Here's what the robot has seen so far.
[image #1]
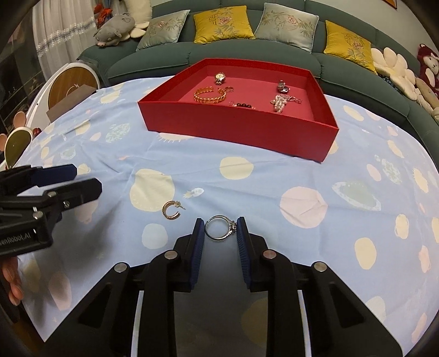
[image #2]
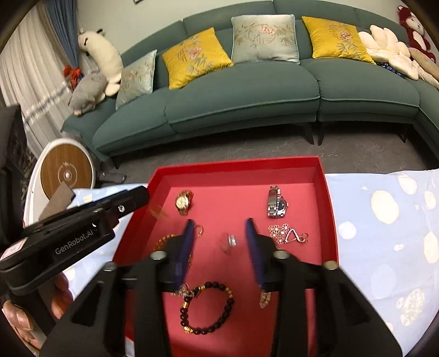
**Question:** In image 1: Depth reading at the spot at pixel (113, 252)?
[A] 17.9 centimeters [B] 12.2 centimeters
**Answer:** [B] 12.2 centimeters

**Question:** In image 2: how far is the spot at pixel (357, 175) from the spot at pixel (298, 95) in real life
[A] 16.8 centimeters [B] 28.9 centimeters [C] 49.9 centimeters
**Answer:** [C] 49.9 centimeters

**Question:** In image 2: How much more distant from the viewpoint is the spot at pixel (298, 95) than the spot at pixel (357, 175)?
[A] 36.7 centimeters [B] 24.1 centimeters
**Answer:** [A] 36.7 centimeters

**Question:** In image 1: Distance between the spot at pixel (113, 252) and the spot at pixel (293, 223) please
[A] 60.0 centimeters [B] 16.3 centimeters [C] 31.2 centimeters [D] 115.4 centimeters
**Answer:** [B] 16.3 centimeters

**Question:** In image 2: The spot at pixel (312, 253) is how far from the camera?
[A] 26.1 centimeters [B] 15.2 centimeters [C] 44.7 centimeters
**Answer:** [B] 15.2 centimeters

